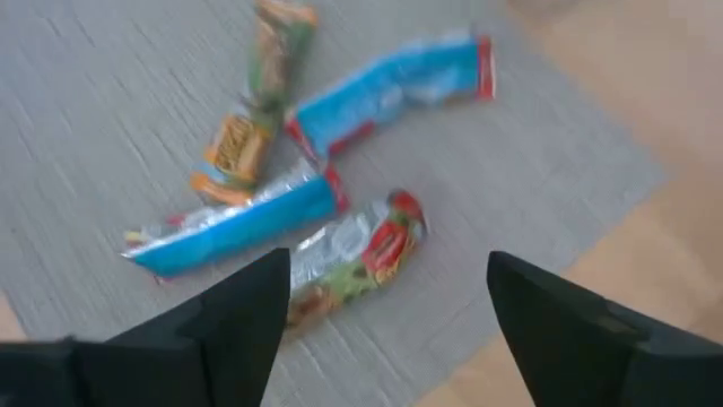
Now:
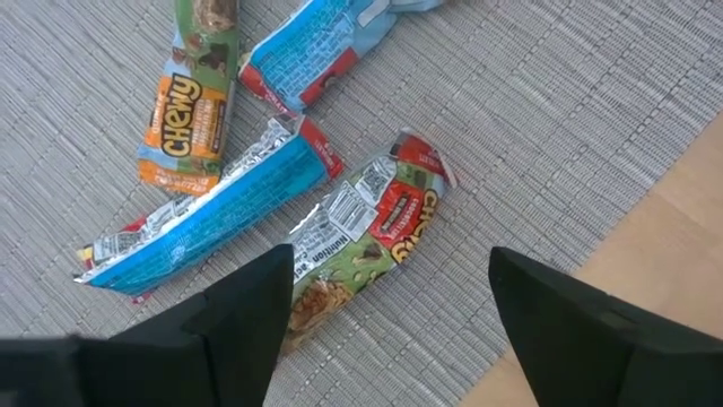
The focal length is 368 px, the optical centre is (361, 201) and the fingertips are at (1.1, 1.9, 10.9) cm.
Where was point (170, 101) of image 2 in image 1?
[230, 132]
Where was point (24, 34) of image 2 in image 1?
[122, 62]
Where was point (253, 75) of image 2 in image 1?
[296, 125]
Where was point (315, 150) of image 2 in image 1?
[331, 188]
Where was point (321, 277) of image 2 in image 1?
[318, 284]
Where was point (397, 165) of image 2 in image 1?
[390, 210]
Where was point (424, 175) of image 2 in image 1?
[408, 221]
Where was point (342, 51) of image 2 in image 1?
[364, 120]
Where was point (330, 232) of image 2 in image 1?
[331, 251]
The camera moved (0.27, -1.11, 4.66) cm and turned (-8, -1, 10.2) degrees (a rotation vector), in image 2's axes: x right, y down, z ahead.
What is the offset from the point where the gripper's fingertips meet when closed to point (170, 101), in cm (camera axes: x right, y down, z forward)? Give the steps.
In image 1: (230, 132)
Lens distortion: small
With the camera's turn undone = (230, 132) rotated by (8, 1, -10.2) degrees = (218, 103)
Shift in x = 218 - 170 = 48 px
Pixels from centre = 218 - 361 = -143 px
Depth = (focal length * move right - pixels from centre * move ahead) / shift = (368 * 0.27 - (-143) * 4.66) / 48 = (99.36 - (-666.38)) / 48 = 765.74 / 48 = 16.0 cm
Right of the camera = (x - centre x) * depth / focal length = (170 - 361) * 16.0 / 368 = -8.3 cm
Down from the camera = (y - centre y) * depth / focal length = (101 - 201) * 16.0 / 368 = -4.3 cm
From the fingertips = (right, down, depth) - fingertips = (-8.3, -4.3, 16.0) - (1.1, 1.9, 10.9) = (-9.4, -6.2, 5.1) cm
Would closing now pinch that exact spot? no
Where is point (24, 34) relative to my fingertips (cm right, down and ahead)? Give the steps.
In image 1: (122, 62)
Lens distortion: small
With the camera's turn undone = (122, 62) rotated by (8, 1, -10.2) degrees = (92, 50)
Shift in x = 92 - 24 = 68 px
Pixels from centre = 92 - 361 = -269 px
Depth = (focal length * move right - pixels from centre * move ahead) / shift = (368 * 0.27 - (-269) * 4.66) / 68 = (99.36 - (-1253.54)) / 68 = 1352.9 / 68 = 19.9 cm
Right of the camera ≈ -18.4 cm
Down from the camera ≈ -9.1 cm
From the fingertips = (right, down, depth) - fingertips = (-18.4, -9.1, 19.9) - (1.1, 1.9, 10.9) = (-19.5, -11.0, 9.0) cm
Would closing now pinch that exact spot? no
